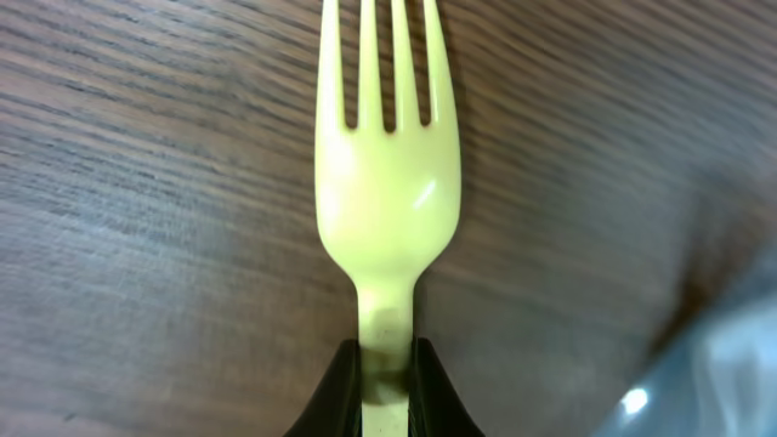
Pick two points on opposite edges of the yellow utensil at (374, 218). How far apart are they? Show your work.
True size ≈ 2.9 cm
Edge pixels: (317, 218), (457, 218)
Apparent size = 457 - 317 = 140 px
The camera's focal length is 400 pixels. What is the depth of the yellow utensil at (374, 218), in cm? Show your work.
Distance from the camera = focal length × true size / apparent size = 400 × 2.9 / 140 = 8.3 cm
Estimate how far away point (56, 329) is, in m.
0.097
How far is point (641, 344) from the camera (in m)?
0.106
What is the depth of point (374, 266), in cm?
8.3
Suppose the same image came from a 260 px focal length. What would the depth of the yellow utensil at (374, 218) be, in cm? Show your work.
Distance from the camera = focal length × true size / apparent size = 260 × 2.9 / 140 = 5.4 cm
